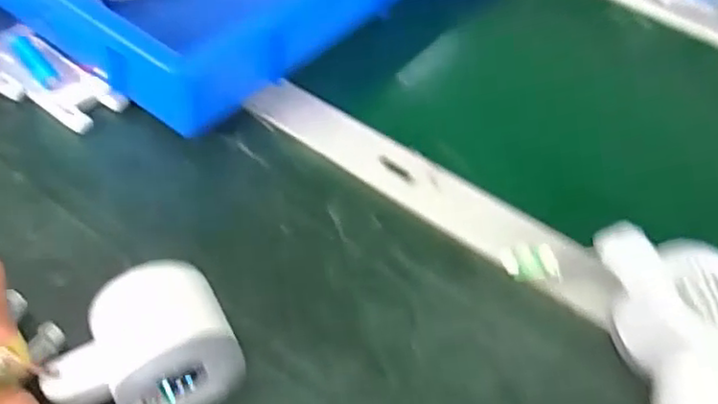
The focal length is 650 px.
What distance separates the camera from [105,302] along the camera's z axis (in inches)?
11.33

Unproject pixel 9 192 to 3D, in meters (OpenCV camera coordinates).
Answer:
(-0.208, -0.005, 0.371)

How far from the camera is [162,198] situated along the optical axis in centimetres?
39.0

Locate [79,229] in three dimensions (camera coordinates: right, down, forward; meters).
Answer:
(-0.163, 0.016, 0.365)

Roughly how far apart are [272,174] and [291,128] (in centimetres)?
4.6

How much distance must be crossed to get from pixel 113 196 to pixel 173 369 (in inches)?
6.00

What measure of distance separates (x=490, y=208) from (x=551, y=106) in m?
0.46

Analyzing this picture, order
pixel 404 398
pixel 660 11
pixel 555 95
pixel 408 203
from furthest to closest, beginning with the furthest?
pixel 555 95, pixel 660 11, pixel 408 203, pixel 404 398

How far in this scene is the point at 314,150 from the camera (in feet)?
1.42

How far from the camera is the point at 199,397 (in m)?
0.30

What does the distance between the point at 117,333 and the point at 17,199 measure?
0.14 meters

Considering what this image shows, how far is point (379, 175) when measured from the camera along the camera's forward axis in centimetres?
42.9

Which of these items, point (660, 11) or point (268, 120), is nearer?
point (268, 120)

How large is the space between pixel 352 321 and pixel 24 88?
26.7cm

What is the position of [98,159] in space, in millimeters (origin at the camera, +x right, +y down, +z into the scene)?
(-165, -26, 400)

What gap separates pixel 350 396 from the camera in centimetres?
33.1

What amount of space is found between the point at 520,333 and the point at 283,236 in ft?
0.48

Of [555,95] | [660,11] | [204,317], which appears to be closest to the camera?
[204,317]

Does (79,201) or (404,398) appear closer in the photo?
(404,398)

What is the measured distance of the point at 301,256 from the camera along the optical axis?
1.249ft

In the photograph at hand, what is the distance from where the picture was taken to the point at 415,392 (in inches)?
13.45

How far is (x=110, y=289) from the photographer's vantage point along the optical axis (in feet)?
0.95

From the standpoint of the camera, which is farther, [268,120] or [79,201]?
[268,120]
